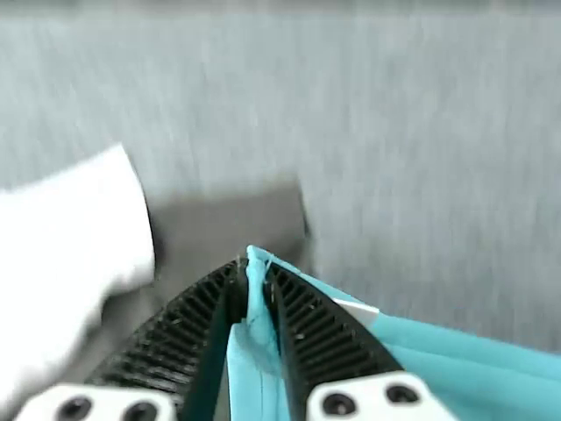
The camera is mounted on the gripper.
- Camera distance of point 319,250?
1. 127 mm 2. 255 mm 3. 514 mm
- 2
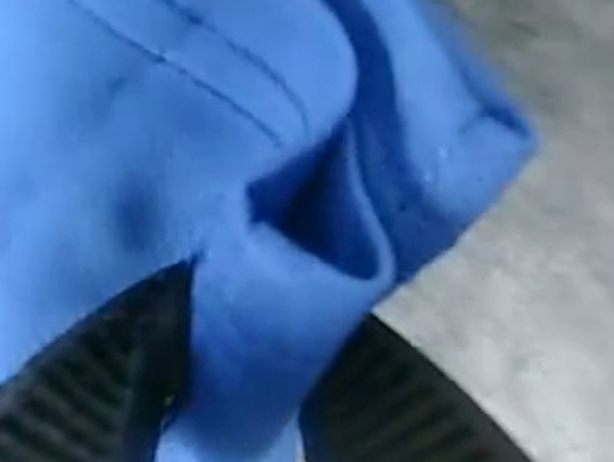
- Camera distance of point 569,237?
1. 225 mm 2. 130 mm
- 2
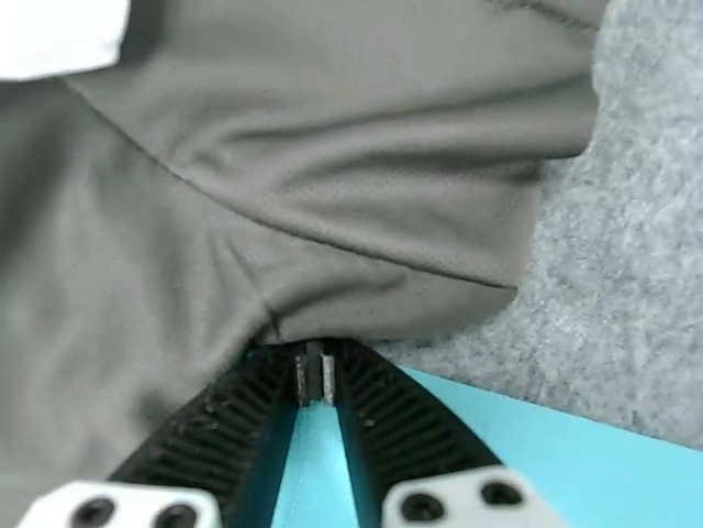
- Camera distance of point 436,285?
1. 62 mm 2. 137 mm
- 2
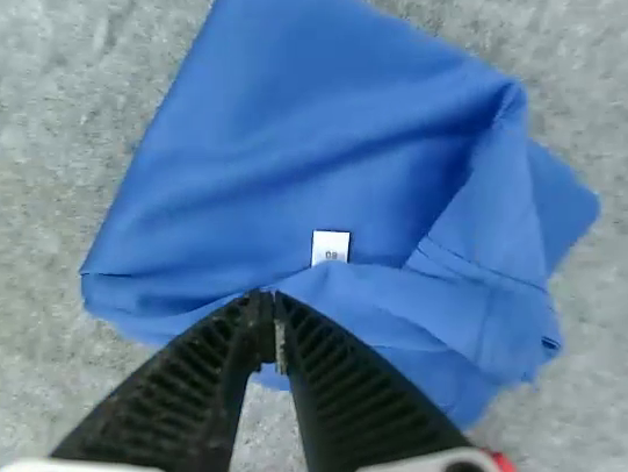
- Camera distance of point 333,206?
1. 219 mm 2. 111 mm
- 1
